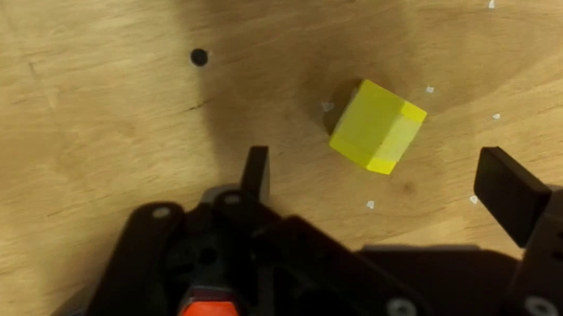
[request] Is the yellow block at (377, 126)'s width bigger than 56 mm? Format: JSON
[reply] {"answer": false}
